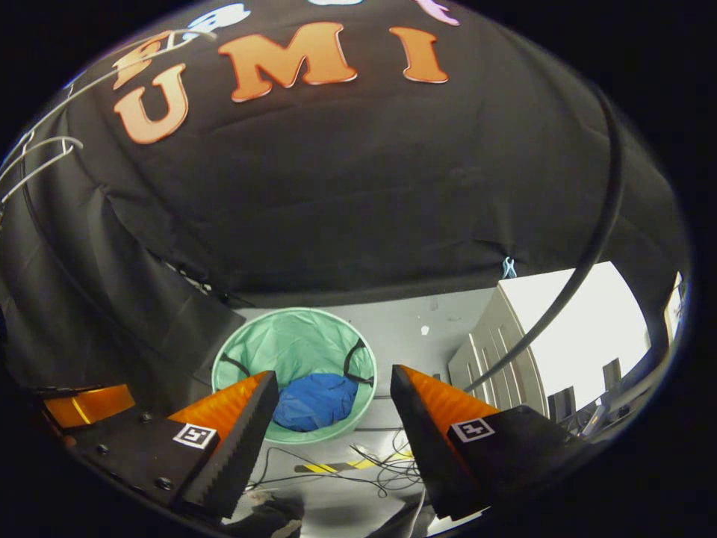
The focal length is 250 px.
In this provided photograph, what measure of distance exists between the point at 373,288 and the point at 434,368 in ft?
1.814

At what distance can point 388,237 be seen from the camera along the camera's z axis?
98.6 cm

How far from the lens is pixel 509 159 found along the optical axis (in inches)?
28.98

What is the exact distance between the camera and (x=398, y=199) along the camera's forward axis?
84.6 cm

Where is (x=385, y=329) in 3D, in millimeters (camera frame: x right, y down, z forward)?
(147, 352, 1204)

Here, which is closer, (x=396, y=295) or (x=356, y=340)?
(x=356, y=340)

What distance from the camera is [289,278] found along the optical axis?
1073 millimetres

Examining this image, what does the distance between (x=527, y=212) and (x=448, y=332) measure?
0.805 meters

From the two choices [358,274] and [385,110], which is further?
[358,274]

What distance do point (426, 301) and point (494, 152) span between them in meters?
0.941

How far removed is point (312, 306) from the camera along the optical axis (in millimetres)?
1303

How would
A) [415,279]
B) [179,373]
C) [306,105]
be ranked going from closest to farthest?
1. [306,105]
2. [179,373]
3. [415,279]

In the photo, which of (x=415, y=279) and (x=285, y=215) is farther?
(x=415, y=279)

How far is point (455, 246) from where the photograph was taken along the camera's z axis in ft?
3.506

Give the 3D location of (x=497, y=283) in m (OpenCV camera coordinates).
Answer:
(0.855, 0.093, 1.292)

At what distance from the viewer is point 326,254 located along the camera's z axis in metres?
1.005

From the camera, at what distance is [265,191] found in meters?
0.726

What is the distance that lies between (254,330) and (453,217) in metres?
0.892

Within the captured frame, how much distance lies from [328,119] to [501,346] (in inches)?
32.91

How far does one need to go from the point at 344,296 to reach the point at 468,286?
730 mm

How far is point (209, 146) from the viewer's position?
1.764ft

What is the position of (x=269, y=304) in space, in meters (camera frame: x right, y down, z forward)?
(-0.500, 0.230, 1.279)

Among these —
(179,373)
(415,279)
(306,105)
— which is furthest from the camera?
(415,279)
